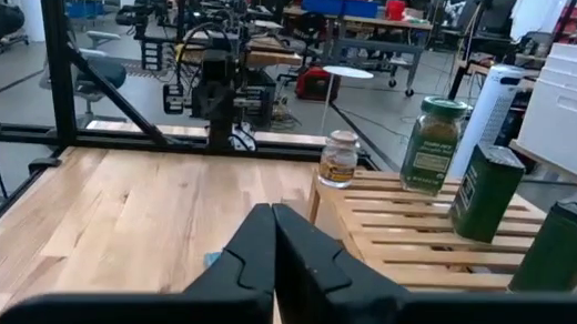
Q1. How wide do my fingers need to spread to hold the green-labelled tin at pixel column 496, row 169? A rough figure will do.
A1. Approximately 5 cm.

